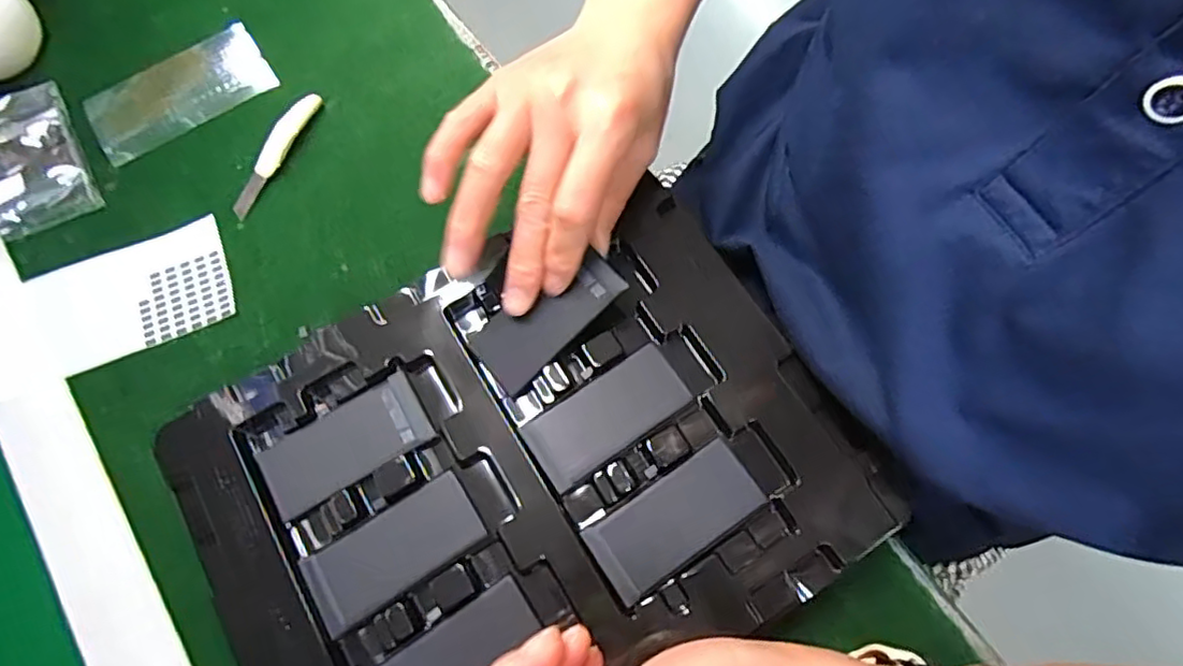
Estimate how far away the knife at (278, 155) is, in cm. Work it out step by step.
Edge pixels: (313, 93), (233, 212)
True size across the view ≈ 8.5 cm
Apparent size = √((313 − 233)² + (212 − 93)²) = 143 px
Focal length ≈ 660 px
Distance from the camera = focal length × true size ÷ apparent size = 660 × 8.5 ÷ 143 = 39.2 cm
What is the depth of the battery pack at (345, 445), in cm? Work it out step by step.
Edge pixels: (269, 489), (419, 402)
True size across the view ≈ 8.0 cm
Apparent size = √((419 − 269)² + (489 − 402)²) = 173 px
Distance from the camera = focal length × true size ÷ apparent size = 660 × 8.0 ÷ 173 = 30.5 cm
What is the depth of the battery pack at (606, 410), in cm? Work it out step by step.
Edge pixels: (537, 461), (674, 369)
True size across the view ≈ 7.7 cm
Apparent size = √((674 − 537)² + (461 − 369)²) = 165 px
Distance from the camera = focal length × true size ÷ apparent size = 660 × 7.7 ÷ 165 = 30.8 cm
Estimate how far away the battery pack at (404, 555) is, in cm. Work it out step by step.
Edge pixels: (315, 603), (472, 506)
True size across the view ≈ 8.1 cm
Apparent size = √((472 − 315)² + (603 − 506)²) = 185 px
Distance from the camera = focal length × true size ÷ apparent size = 660 × 8.1 ÷ 185 = 28.9 cm
